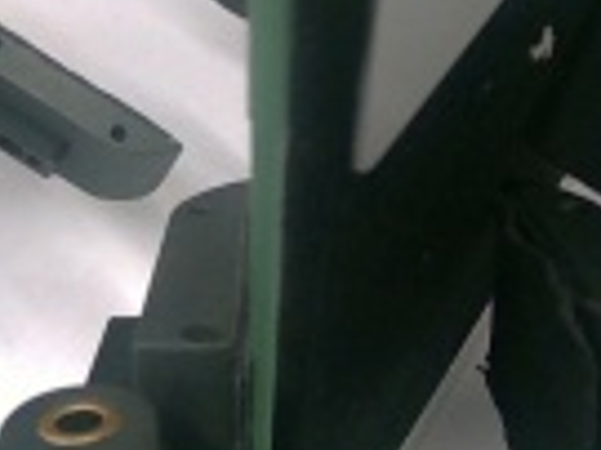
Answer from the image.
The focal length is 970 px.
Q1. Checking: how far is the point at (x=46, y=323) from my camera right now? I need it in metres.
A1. I'd estimate 0.208 metres.

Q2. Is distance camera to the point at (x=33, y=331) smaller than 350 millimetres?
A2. yes

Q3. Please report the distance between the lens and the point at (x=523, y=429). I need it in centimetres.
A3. The camera is 9.0 centimetres from the point at (x=523, y=429).

